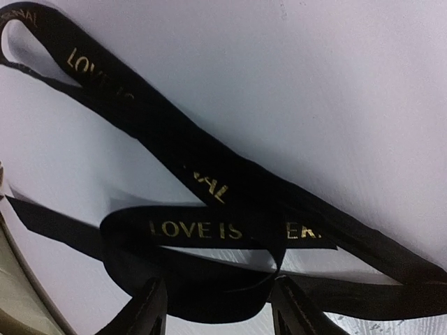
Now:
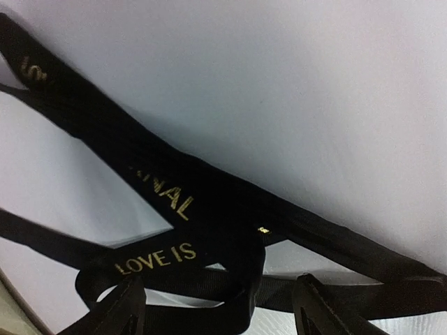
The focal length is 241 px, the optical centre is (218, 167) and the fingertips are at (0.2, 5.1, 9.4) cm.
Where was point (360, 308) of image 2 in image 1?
[383, 308]
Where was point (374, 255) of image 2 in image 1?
[398, 258]
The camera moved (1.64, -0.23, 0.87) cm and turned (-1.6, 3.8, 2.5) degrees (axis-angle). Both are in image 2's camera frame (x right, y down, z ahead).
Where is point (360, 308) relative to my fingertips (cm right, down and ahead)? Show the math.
Match in image 1: (383, 308)
Lens distortion: too large to triangulate
Depth by eye ≈ 10.9 cm
Right of the camera ≈ 8.4 cm
Down from the camera ≈ 8.4 cm
From the fingertips = (right, down, depth) - fingertips = (8.4, 8.4, 10.9) - (0.2, 5.1, 9.4) = (8.2, 3.3, 1.5) cm
Between the fingers? no
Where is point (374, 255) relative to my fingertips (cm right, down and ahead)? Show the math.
Match in image 1: (398, 258)
Lens distortion: too large to triangulate
Depth by eye ≈ 10.6 cm
Right of the camera ≈ 8.5 cm
Down from the camera ≈ 4.8 cm
From the fingertips = (right, down, depth) - fingertips = (8.5, 4.8, 10.6) - (0.2, 5.1, 9.4) = (8.3, -0.3, 1.2) cm
Between the fingers? no
